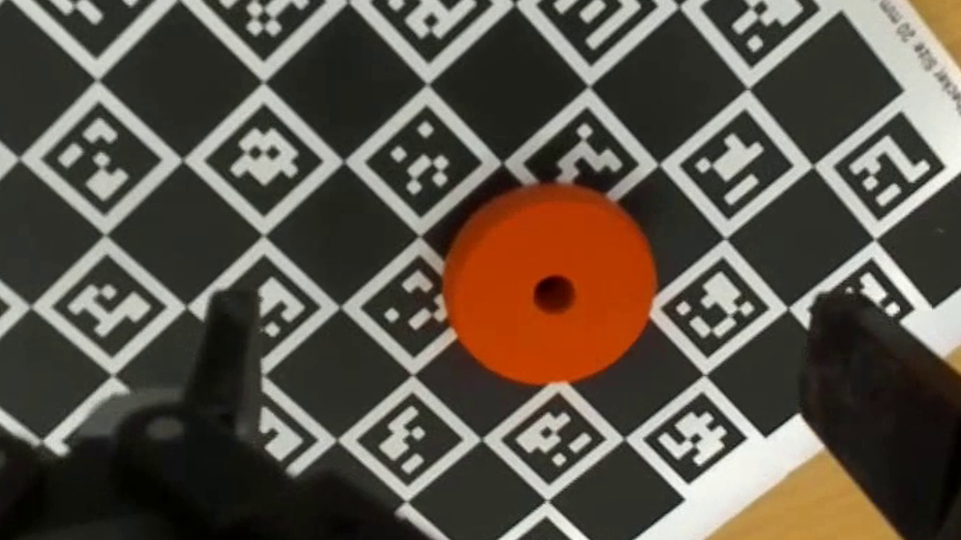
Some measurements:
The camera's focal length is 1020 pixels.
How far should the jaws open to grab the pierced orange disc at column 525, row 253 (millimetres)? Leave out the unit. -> 37
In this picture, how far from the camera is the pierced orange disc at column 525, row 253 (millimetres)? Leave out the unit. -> 175
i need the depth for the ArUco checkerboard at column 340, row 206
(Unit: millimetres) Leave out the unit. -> 183
